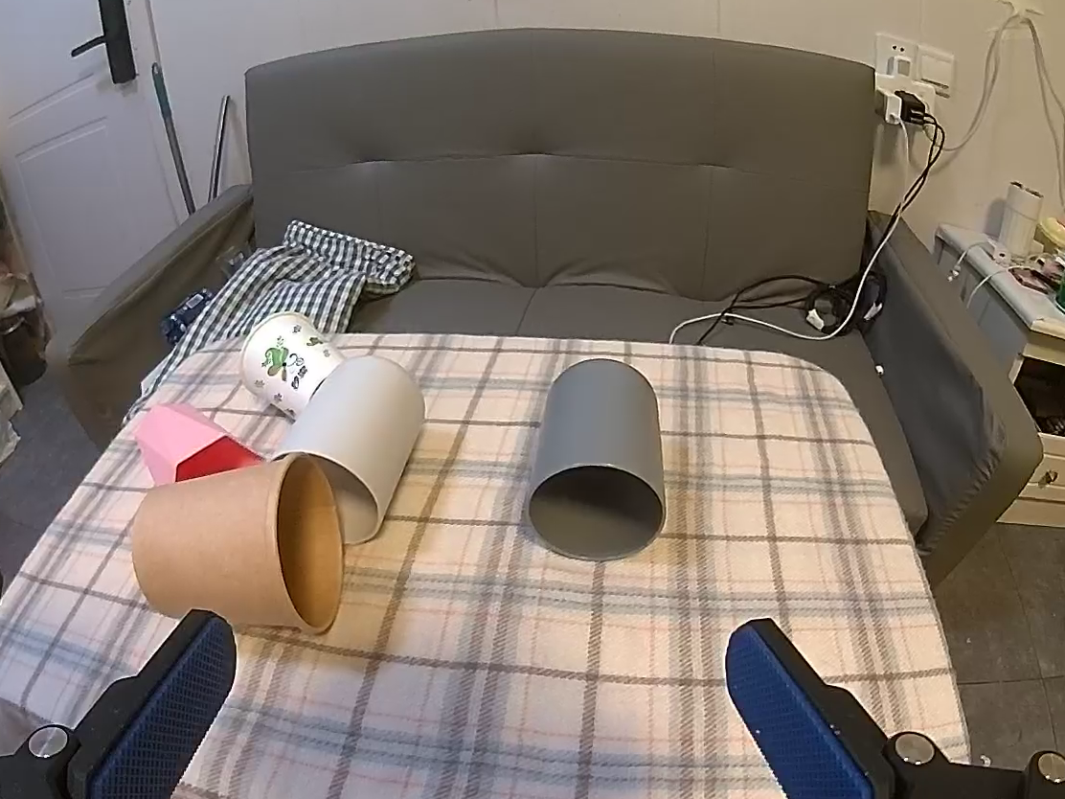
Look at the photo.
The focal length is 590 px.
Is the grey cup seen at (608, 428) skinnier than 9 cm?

yes

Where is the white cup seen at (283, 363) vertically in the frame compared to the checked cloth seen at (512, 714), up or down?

up

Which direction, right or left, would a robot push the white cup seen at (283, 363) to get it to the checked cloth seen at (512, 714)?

right

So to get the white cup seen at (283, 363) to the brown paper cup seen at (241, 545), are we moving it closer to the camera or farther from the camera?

closer

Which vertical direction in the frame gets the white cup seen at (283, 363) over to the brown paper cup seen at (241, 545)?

down

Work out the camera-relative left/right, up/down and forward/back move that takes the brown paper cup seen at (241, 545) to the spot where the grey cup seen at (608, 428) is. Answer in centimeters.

16.8 to the right, 5.2 up, 5.1 forward

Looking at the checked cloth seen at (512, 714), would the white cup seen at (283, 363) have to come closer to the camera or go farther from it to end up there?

closer

